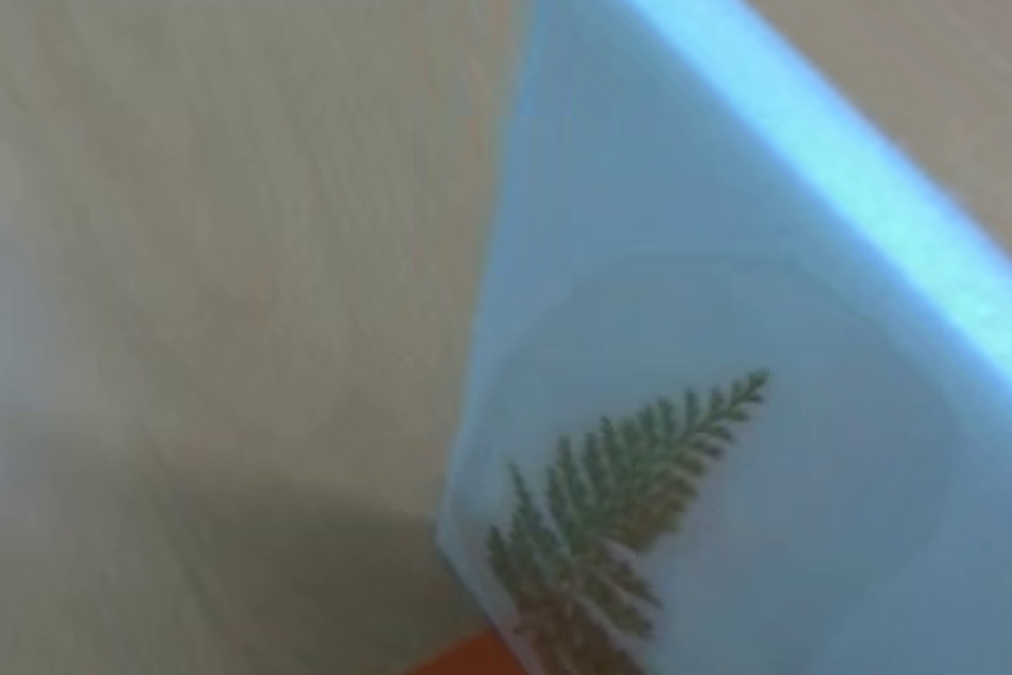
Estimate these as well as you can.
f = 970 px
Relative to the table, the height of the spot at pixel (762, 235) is 11 centimeters.
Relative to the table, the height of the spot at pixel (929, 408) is 11 centimeters.
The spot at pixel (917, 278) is 11 centimeters above the table.
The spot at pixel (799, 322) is 10 centimeters above the table.
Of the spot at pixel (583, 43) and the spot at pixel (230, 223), the spot at pixel (583, 43) is higher.
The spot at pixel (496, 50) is 0 centimeters above the table.
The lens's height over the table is 15 centimeters.
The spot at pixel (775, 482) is 9 centimeters above the table.
